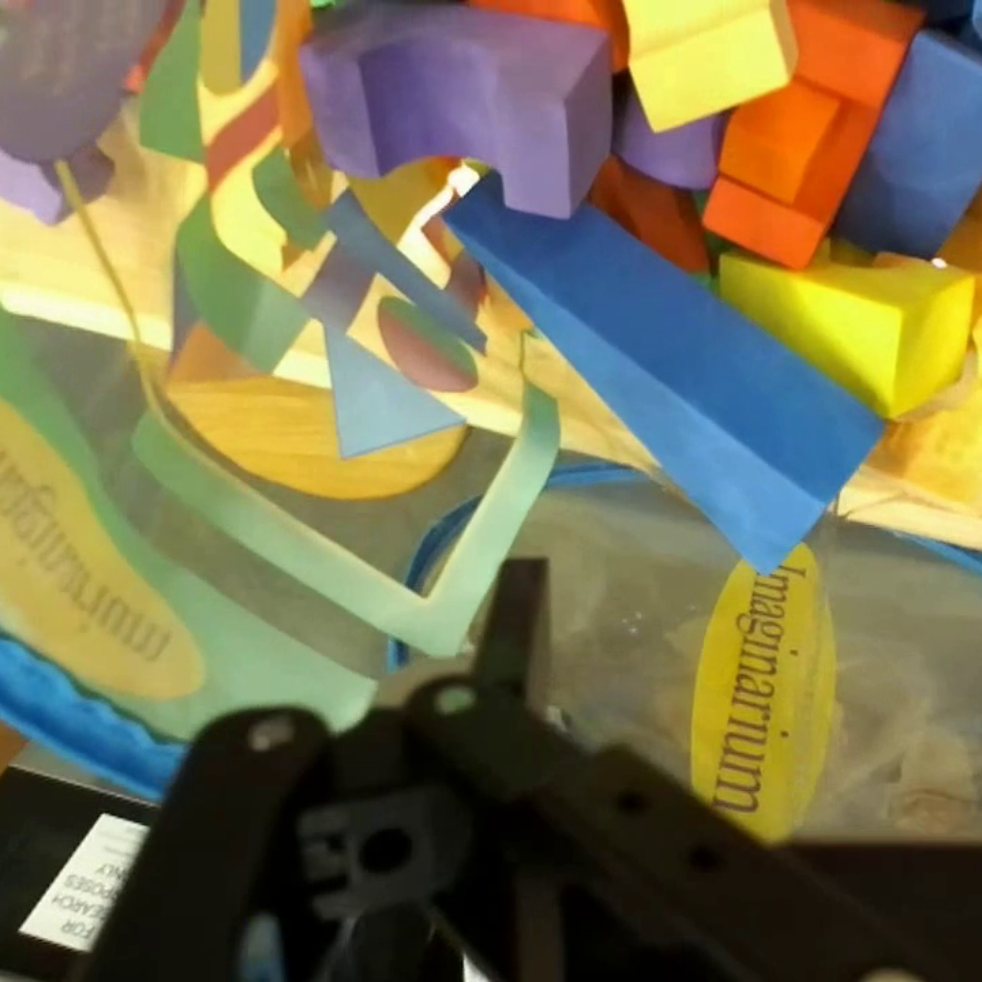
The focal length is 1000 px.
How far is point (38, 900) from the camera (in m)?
1.861
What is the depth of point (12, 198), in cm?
18.0
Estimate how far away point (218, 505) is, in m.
0.248
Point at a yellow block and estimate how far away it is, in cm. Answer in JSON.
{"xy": [853, 321], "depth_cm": 29.6}
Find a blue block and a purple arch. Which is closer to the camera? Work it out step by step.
Blue block: at (663, 371), depth: about 29.8 cm
Purple arch: at (464, 85), depth: about 26.5 cm
Depths: 26.5 < 29.8
Answer: purple arch
